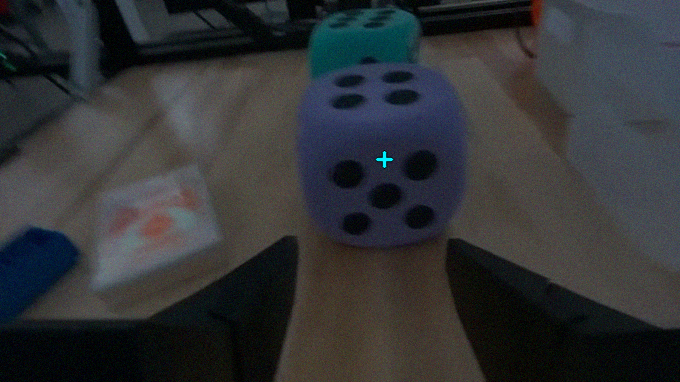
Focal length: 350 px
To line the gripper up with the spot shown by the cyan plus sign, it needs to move 0.9 centimeters right.
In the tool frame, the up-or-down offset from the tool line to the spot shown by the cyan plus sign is 1.4 centimeters up.
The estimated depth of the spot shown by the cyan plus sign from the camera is 15.6 centimeters.
